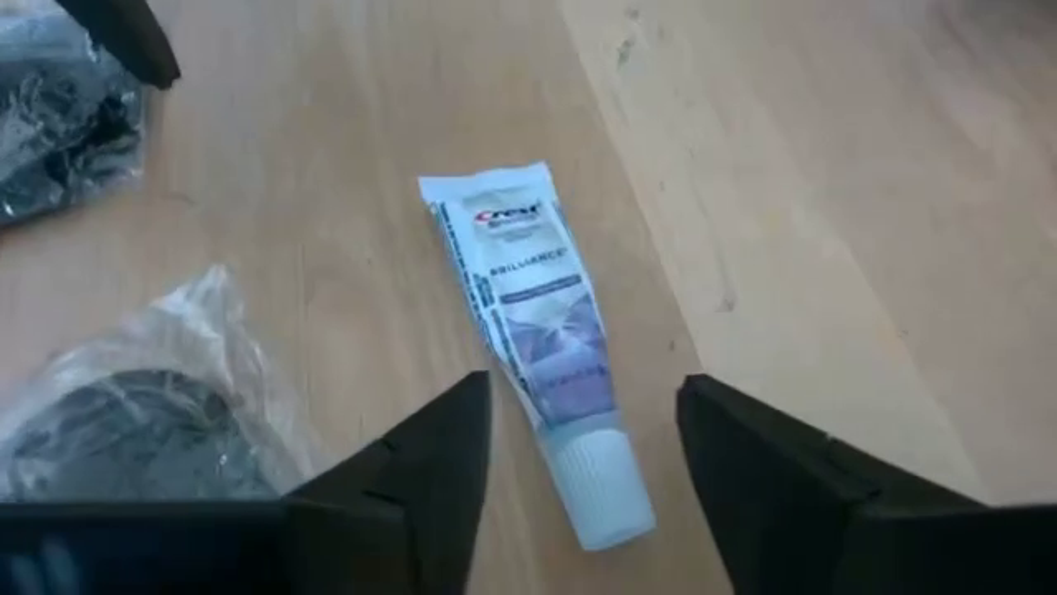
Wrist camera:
Input: Tell me the width of the white cap in the real world.
Output: 0.7 inches.
Input: Check the length of the white tube.
Output: 3.8 inches.
Input: Would you say the white tube or the white cap is farther from the camera?
Output: The white tube.
Input: Tell me the width of the white tube in the real world.
Output: 1.0 inches.
